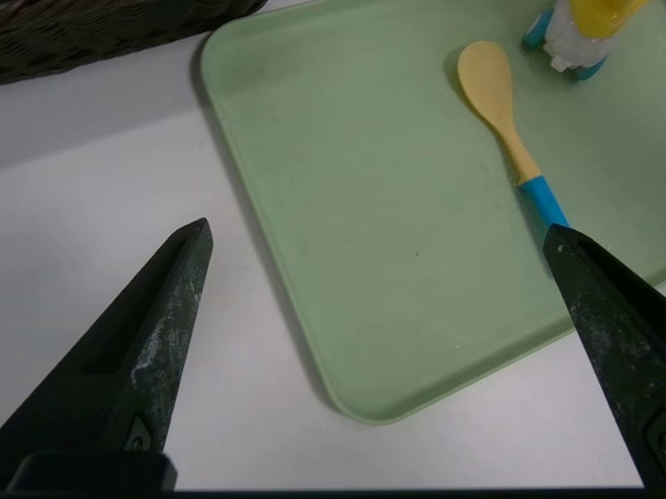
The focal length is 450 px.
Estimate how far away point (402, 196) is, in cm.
29.7
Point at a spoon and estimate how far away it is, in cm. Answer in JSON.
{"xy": [484, 66], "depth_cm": 31.4}
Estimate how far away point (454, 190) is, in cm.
30.5
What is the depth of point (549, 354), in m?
0.301
